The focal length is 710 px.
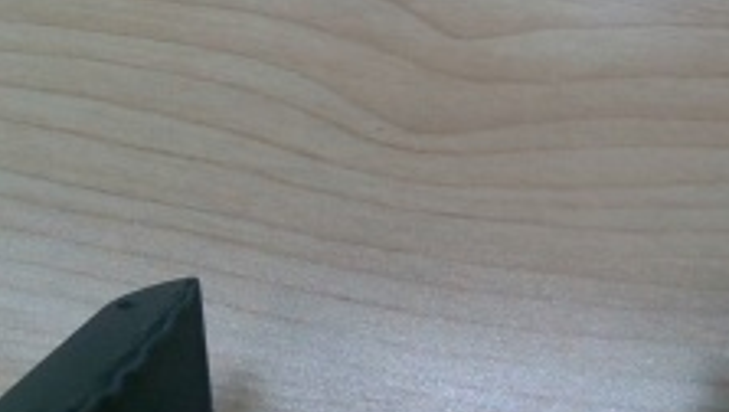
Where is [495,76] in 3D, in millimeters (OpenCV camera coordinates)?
(25, -25, 138)

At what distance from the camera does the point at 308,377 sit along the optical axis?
4.24 inches

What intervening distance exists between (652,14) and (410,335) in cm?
8.5

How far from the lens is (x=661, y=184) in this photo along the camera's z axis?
122mm

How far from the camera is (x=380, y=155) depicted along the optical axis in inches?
5.10

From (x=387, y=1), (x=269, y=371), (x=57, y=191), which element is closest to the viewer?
(x=269, y=371)

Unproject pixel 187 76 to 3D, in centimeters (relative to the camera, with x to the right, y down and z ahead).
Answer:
(-3.3, -2.4, 14.3)

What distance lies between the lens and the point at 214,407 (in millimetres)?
106

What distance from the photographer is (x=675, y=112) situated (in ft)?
0.426

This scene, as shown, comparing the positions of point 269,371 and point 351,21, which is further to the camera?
point 351,21

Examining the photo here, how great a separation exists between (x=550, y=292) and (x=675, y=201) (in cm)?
2.9

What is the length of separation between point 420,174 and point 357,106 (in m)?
0.020

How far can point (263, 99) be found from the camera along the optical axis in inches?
5.46

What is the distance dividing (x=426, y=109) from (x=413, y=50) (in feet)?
0.050

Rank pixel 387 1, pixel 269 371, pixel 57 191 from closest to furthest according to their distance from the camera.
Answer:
pixel 269 371 → pixel 57 191 → pixel 387 1

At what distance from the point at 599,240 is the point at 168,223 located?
73 millimetres

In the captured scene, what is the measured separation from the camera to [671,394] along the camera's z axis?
0.332 ft

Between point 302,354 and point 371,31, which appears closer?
point 302,354

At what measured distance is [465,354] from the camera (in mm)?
107

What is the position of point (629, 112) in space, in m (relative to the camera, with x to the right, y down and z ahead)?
(0.049, -0.017, 0.131)

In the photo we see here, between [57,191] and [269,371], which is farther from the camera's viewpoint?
[57,191]

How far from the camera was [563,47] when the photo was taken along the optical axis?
141mm
